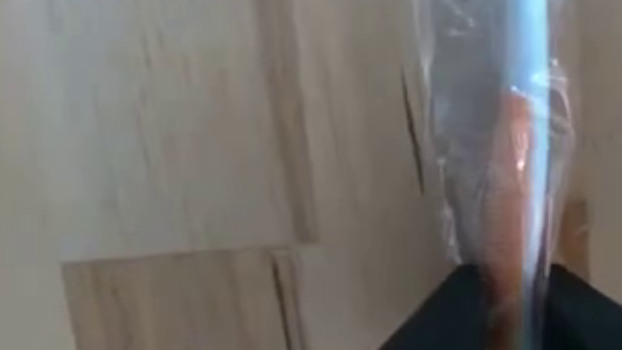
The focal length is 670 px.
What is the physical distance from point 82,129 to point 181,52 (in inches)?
0.76

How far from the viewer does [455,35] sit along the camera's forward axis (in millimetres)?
93

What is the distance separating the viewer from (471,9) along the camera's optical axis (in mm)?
92

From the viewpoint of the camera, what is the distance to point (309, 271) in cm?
10.4

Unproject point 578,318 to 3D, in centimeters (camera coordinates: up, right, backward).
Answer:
(-1.8, 3.3, -7.8)

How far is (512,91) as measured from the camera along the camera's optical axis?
9.2 cm

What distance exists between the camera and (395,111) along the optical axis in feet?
0.318

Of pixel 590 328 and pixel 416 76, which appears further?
pixel 416 76

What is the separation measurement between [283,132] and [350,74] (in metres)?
0.013

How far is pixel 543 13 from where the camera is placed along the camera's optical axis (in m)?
0.089

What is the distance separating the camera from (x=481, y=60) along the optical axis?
9.2cm

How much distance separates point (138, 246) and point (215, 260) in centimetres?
1.2

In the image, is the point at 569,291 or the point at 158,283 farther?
the point at 158,283

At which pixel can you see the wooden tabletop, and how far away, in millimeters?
(93, 50), 105 millimeters

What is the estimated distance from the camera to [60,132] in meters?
0.109

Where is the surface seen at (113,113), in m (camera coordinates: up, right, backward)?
(0.009, -0.028, -0.106)

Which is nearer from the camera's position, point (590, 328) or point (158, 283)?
point (590, 328)
